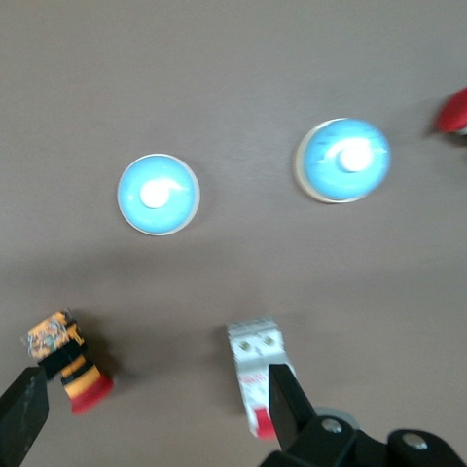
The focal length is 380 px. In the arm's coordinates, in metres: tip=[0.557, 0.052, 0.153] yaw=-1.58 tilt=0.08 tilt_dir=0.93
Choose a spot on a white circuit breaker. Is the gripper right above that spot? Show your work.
White circuit breaker: at (256, 340)
Going straight down, the gripper lands at: (179, 295)
Gap right in the picture ≈ 0.058 m
Gap up in the picture ≈ -0.024 m
Picture right, in the arm's axes = (cos(yaw), sin(yaw)) = (cos(-1.58), sin(-1.58)) = (-0.009, -1.000)
Picture up, in the arm's axes = (-sin(yaw), cos(yaw)) = (1.000, -0.009)
Move = gap right * picture right + gap up * picture up = 0.058 * (-0.009, -1.000) + (-0.024) * (1.000, -0.009) = (-0.025, -0.058) m
Goal = tip + move = (0.557, 0.052) + (-0.025, -0.058) = (0.532, -0.006) m
Distance to move = sqrt((-0.025)^2 + (-0.058)^2) = 0.063 m
Lined up (within 0.02 m)? 0.063 >= 0.02, so no
